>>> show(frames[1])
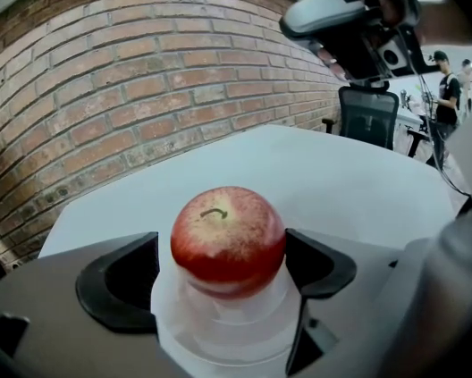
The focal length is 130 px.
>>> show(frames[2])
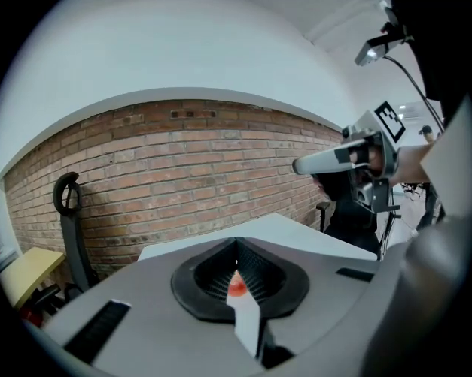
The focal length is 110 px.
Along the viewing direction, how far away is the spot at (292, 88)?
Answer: 538mm
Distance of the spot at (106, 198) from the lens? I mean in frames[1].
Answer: 239mm
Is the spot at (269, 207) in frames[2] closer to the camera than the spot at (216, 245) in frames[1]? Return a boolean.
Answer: False
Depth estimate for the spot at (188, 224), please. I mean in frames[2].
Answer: 527mm
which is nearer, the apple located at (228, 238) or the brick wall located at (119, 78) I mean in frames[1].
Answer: The apple
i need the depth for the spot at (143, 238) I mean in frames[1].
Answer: 79mm
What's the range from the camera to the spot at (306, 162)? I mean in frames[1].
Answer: 261mm
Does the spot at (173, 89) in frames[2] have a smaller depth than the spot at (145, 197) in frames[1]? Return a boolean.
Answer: False
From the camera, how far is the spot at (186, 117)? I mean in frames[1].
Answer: 346mm
